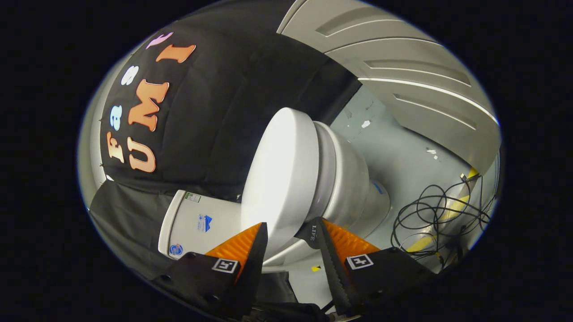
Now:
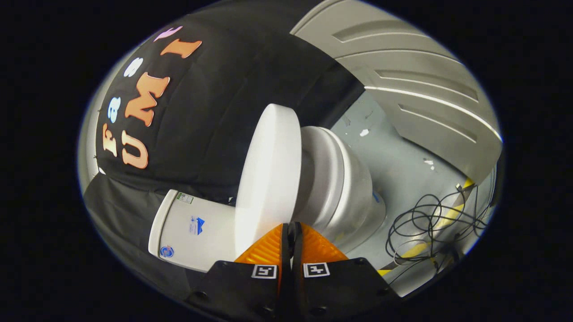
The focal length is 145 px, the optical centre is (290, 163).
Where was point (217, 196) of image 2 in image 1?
[225, 194]
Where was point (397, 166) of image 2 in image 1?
[399, 156]
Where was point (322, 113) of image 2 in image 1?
[323, 106]
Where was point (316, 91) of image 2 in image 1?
[315, 86]
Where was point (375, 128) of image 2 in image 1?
[376, 119]
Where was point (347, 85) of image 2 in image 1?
[345, 77]
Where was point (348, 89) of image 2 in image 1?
[347, 81]
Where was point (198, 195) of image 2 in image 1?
[206, 194]
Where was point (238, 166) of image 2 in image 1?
[244, 164]
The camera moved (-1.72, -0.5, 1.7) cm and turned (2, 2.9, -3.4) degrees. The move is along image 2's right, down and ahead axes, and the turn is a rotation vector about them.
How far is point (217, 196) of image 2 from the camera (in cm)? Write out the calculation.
Match in image 1: (225, 194)
Lens distortion: too large to triangulate
Depth ≈ 130.2 cm
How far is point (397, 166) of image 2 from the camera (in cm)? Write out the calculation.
Match in image 1: (399, 156)
Lens distortion: too large to triangulate
Depth ≈ 56.6 cm
